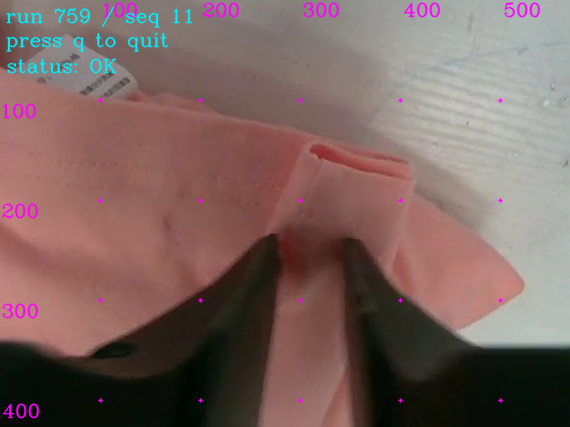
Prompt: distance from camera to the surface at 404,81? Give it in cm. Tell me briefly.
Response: The depth is 17 cm.

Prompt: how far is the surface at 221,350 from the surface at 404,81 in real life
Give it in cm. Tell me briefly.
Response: The distance is about 12 cm.

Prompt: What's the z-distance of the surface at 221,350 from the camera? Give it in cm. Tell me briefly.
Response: Approximately 8 cm.

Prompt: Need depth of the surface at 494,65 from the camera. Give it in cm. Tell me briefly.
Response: It's 17 cm away.

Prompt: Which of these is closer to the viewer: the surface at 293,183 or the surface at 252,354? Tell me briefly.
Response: The surface at 252,354 is closest.

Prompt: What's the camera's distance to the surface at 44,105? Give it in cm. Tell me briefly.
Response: Maybe 15 cm.

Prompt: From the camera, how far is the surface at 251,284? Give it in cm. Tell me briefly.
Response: It's about 11 cm away.

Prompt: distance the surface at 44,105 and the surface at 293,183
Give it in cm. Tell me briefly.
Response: I get 7 cm.

